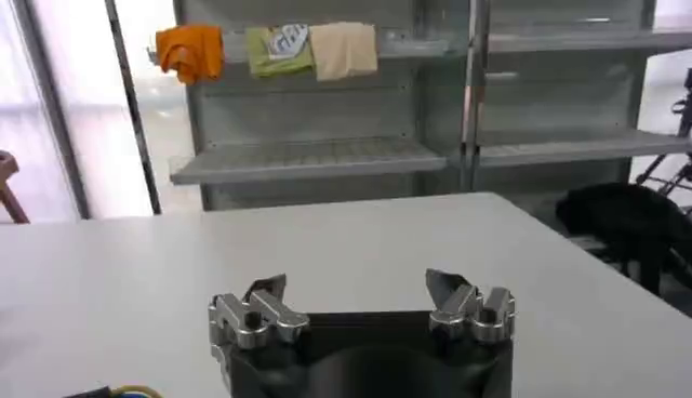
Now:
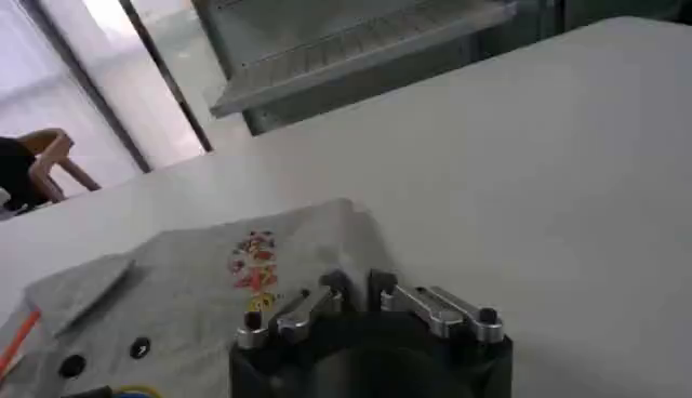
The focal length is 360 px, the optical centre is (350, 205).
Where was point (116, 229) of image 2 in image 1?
[44, 264]
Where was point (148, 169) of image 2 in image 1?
[87, 215]
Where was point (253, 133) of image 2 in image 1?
[205, 207]
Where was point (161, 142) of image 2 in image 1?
[111, 191]
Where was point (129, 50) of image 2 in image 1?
[112, 104]
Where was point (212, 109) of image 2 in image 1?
[172, 177]
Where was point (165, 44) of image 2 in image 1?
[149, 104]
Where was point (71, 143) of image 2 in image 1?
[16, 169]
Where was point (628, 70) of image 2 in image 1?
[483, 233]
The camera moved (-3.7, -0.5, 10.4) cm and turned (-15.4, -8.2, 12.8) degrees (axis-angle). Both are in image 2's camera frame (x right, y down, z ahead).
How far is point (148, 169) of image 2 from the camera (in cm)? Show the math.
Match in image 1: (87, 215)
Lens distortion: small
Corrected for the turn = (87, 215) rotated by (15.4, 8.2, -12.8) degrees = (155, 170)
Parallax in x = 155 - 148 = 7 px, too small to triangulate
Depth ≈ 182.8 cm
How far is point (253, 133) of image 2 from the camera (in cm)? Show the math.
Match in image 1: (205, 207)
Lens distortion: small
Corrected for the turn = (205, 207) rotated by (15.4, 8.2, -12.8) degrees = (252, 137)
Parallax in y = 137 - 133 = 4 px, too small to triangulate
Depth ≈ 145.6 cm
